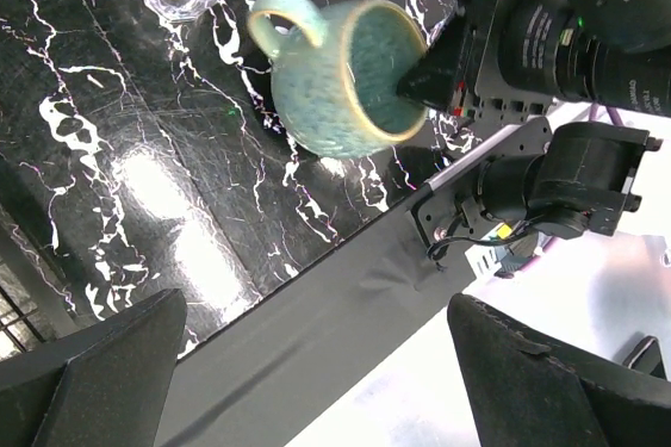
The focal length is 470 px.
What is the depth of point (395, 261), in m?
0.44
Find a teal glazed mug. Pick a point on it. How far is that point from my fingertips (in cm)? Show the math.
Where the fingertips would meet: pixel (316, 304), depth ≈ 14.9 cm
Teal glazed mug: pixel (345, 79), depth ≈ 28.4 cm
Ahead = object depth - fingertip depth = 28.4 - 14.9 = 13.5 cm
Right of the fingertips ≈ 1.6 cm
Down from the fingertips ≈ -12.0 cm
Straight-line distance = √(ahead² + right² + down²) = √(13.5² + 1.6² + (-12.0)²) = 18.1 cm
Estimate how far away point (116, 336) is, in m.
0.10
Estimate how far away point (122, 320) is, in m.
0.11
